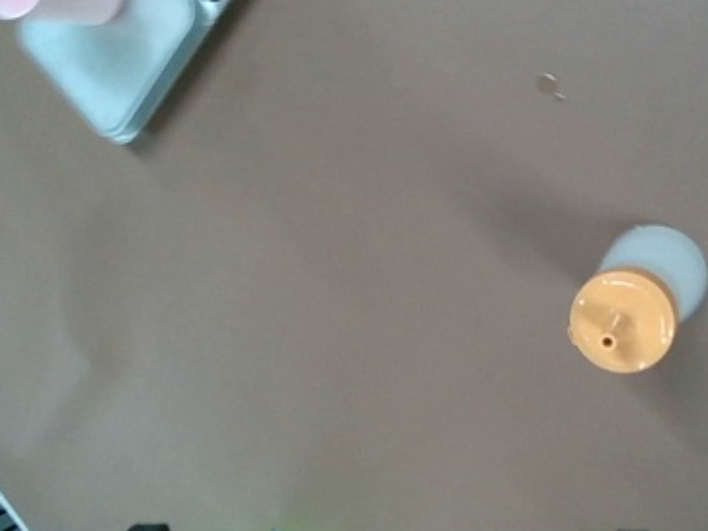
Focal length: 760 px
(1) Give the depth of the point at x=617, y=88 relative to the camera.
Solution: 503 millimeters
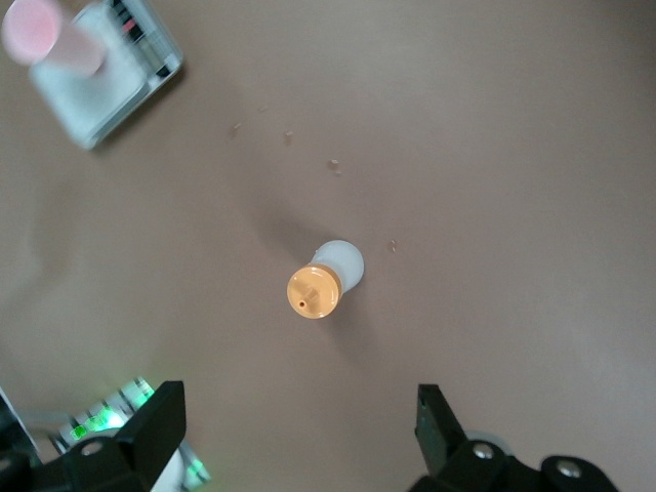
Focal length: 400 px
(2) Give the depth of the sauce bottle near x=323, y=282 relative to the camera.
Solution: 390 millimeters
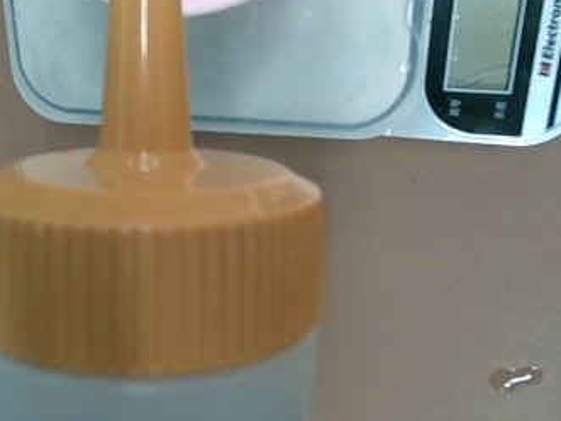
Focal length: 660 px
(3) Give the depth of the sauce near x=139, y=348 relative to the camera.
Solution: 70 millimeters
